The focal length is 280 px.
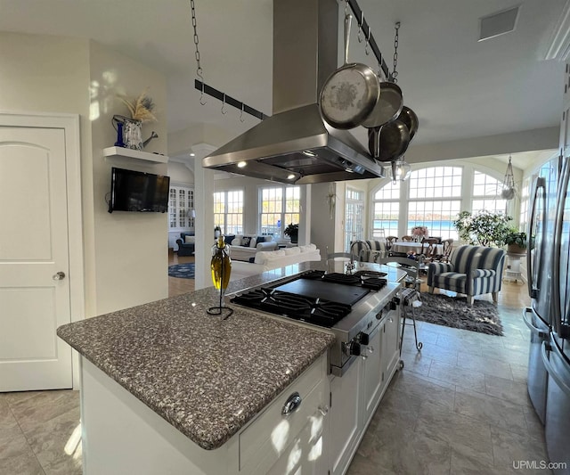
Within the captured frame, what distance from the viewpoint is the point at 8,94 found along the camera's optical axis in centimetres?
213

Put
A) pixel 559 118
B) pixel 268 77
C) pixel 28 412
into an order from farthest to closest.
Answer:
1. pixel 559 118
2. pixel 268 77
3. pixel 28 412

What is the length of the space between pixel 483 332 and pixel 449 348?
2.51 feet

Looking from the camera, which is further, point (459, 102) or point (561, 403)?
point (459, 102)

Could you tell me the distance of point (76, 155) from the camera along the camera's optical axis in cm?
222

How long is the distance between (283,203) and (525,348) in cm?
710

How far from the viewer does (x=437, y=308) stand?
4.32 meters

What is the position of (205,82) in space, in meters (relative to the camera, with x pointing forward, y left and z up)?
(2.94, 0.84, 1.63)

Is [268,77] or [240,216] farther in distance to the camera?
[240,216]

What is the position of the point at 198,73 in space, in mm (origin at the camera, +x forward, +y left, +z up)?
(2596, 808, 1526)

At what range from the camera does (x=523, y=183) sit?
7.30 meters

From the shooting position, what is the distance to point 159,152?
109 inches

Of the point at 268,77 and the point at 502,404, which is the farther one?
the point at 268,77

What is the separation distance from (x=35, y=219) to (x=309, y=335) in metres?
2.37

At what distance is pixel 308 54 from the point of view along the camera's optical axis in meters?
1.57

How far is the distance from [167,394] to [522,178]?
9.68m

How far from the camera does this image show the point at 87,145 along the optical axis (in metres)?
2.25

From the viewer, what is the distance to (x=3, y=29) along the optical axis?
6.90 feet

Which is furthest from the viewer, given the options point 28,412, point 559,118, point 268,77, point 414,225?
point 414,225

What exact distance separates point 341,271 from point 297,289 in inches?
32.8

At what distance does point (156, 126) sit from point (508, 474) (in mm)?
3678

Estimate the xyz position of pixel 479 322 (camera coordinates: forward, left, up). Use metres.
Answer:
(3.78, -2.64, -1.15)

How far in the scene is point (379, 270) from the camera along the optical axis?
2.61 m
